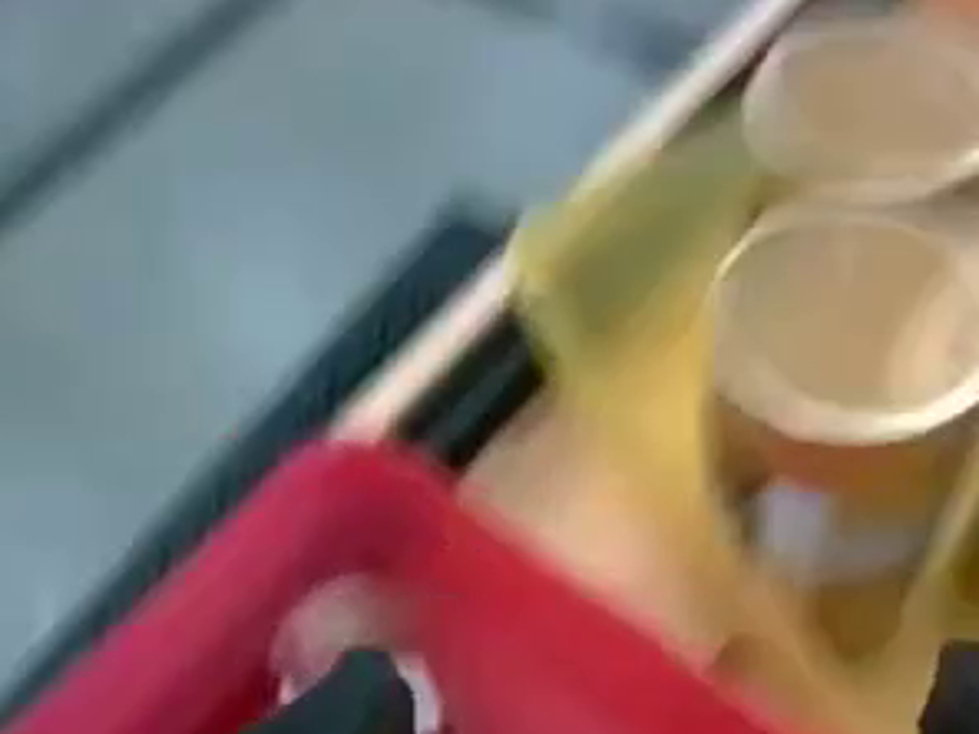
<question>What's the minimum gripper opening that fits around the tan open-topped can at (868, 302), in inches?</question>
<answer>2.1 in</answer>
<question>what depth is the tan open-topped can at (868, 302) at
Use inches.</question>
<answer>8.2 in</answer>
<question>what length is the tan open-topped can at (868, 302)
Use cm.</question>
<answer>7.9 cm</answer>
